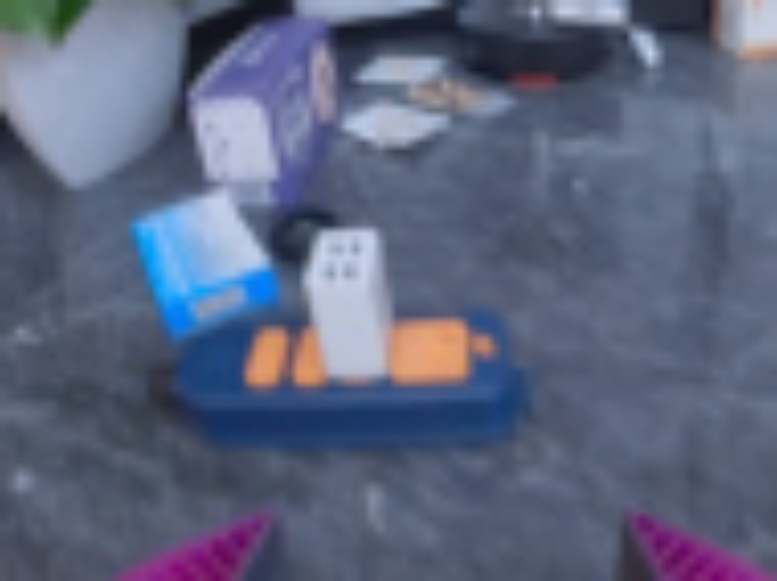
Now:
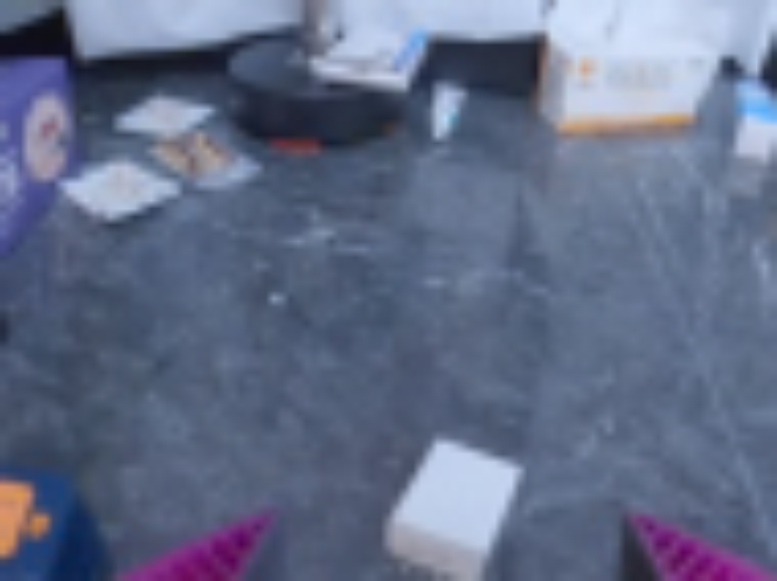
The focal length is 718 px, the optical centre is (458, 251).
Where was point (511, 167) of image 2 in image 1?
[704, 91]
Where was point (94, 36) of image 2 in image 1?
[318, 6]
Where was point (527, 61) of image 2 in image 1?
[701, 1]
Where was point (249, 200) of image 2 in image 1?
[515, 124]
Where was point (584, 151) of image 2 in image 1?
[763, 71]
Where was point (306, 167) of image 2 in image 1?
[550, 97]
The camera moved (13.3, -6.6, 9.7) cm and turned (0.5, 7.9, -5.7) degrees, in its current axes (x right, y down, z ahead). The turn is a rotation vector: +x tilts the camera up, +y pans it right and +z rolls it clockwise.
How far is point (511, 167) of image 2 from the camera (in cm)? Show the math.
In image 1: (704, 91)
Lens distortion: too large to triangulate
Depth by eye ≈ 60.5 cm
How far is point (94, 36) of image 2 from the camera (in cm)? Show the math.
In image 1: (318, 6)
Lens distortion: too large to triangulate
Depth by eye ≈ 61.7 cm
